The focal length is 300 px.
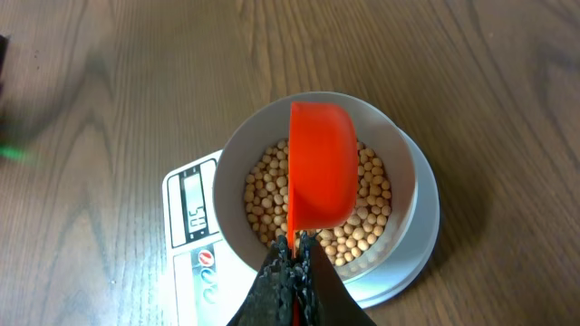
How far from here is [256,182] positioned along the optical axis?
211 millimetres

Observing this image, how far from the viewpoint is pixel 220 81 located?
33.0 cm

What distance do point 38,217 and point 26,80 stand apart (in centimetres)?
23.3

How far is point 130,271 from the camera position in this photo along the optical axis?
0.27m

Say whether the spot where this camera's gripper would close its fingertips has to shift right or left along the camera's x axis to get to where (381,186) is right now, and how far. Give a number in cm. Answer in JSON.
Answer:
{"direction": "right", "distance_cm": 6.2}

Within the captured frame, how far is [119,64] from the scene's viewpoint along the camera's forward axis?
38.4 cm

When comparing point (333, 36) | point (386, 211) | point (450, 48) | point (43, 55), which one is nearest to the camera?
point (386, 211)

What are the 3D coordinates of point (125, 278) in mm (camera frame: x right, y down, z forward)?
(-147, 107, 265)

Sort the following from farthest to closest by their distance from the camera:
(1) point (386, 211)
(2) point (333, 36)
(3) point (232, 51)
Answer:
(3) point (232, 51)
(2) point (333, 36)
(1) point (386, 211)

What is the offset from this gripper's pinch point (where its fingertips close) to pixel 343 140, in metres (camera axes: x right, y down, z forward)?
(0.024, -0.044, 0.032)

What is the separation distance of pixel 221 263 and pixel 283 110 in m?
0.13

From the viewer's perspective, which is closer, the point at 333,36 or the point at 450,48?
the point at 450,48

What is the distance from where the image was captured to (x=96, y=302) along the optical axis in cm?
26.3

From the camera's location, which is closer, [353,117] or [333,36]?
[353,117]

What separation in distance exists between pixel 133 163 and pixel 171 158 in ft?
0.15

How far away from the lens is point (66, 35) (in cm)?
44.1

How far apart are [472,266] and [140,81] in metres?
0.39

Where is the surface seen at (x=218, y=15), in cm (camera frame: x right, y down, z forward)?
(-8.7, -18.6, 37.4)

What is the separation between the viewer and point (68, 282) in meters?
0.28

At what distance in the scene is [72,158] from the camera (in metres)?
0.34

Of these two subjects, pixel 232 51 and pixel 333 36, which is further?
pixel 232 51

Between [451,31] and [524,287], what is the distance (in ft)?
0.75

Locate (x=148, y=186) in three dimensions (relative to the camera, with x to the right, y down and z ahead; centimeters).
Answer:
(-14.1, 2.5, 29.8)

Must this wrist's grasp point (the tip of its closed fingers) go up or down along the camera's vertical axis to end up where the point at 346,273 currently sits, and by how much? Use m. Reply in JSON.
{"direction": "down", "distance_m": 0.029}

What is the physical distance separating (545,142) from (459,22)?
14.0cm

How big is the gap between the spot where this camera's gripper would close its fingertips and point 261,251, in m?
0.10

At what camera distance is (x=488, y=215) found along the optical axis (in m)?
0.21
